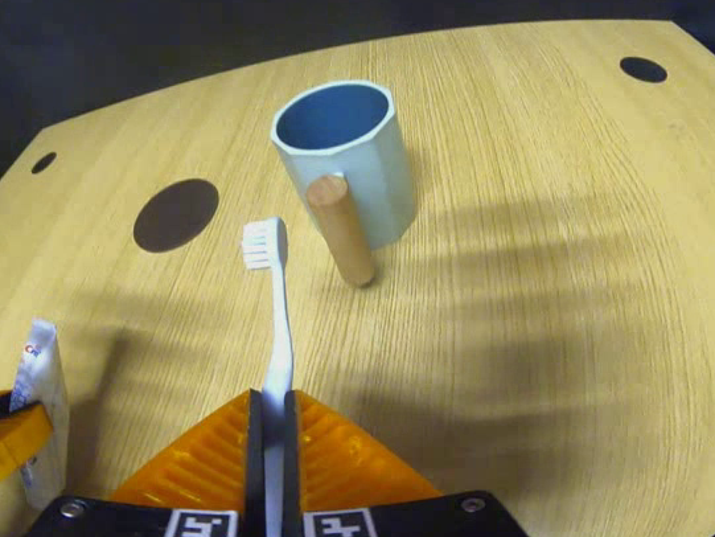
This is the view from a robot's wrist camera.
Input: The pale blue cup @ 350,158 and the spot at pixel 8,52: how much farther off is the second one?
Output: I'd say 24 centimetres.
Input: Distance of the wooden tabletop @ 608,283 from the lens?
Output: The depth is 26 centimetres.
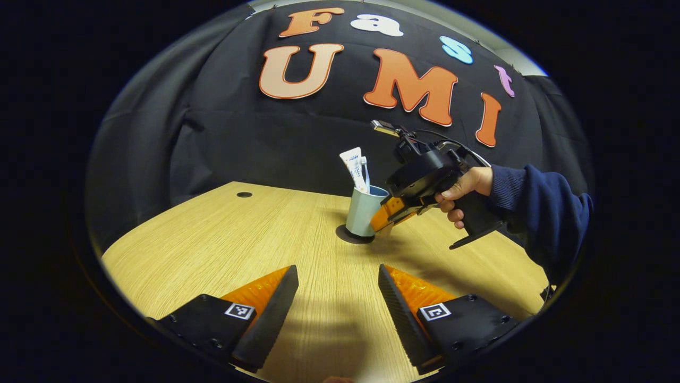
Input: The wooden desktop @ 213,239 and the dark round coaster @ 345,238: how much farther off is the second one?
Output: I'd say 12 centimetres.
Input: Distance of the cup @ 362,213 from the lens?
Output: The depth is 35 centimetres.
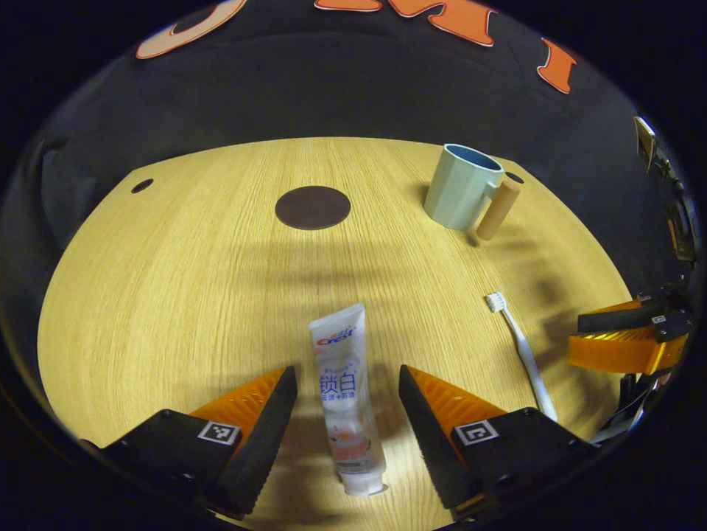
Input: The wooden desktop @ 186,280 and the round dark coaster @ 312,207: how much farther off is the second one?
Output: I'd say 9 centimetres.
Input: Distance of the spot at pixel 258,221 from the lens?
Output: The depth is 26 centimetres.
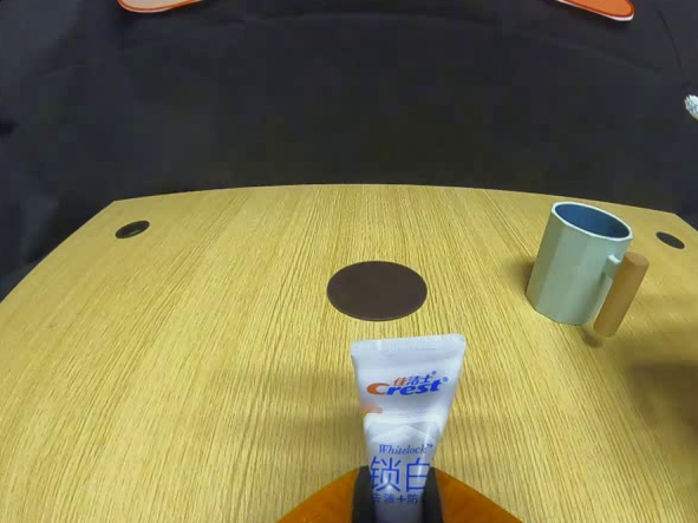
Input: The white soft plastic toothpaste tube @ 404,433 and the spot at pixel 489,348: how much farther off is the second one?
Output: I'd say 17 centimetres.
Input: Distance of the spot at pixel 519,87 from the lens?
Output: The depth is 51 centimetres.
